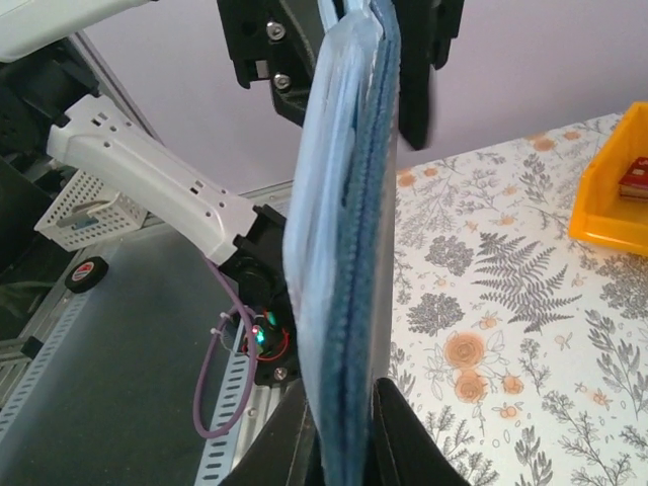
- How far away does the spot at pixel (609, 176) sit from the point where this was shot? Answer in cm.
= 46.5
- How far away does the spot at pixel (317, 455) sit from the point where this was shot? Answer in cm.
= 6.7
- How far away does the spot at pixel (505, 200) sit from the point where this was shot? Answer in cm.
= 56.5
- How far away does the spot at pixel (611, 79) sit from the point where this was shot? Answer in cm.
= 61.0
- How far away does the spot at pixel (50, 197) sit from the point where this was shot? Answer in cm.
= 201.4
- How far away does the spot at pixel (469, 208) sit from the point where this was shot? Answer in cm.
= 58.3
